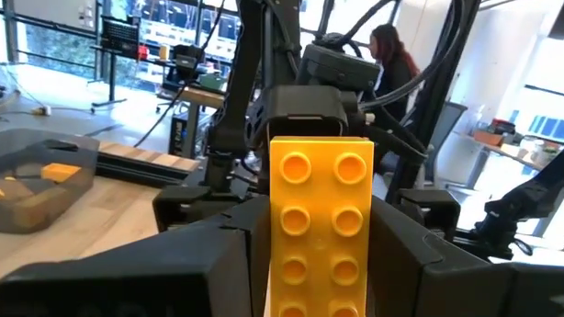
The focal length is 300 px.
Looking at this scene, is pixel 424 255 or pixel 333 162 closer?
pixel 424 255

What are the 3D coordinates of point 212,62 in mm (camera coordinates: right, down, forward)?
(-898, -1237, 3864)

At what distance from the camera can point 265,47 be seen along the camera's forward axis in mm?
349

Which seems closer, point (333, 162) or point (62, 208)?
point (333, 162)

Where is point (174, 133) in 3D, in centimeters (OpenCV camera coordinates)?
(-90.8, -20.9, 251.5)

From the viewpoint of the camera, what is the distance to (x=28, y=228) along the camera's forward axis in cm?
40.0

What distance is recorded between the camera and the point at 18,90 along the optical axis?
3.62 meters

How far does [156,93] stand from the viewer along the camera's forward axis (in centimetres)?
412.0

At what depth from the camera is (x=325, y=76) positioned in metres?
0.23

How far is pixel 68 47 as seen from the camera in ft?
13.98

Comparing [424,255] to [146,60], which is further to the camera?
[146,60]

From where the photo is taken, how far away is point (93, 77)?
436.0 centimetres

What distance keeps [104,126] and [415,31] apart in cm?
378.7

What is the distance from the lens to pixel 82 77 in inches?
172.38

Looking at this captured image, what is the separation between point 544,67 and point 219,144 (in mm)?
4655

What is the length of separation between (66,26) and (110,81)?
102.2 cm

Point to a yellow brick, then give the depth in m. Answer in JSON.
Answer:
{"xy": [321, 225], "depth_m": 0.092}

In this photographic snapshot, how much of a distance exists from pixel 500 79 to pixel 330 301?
453.4 centimetres
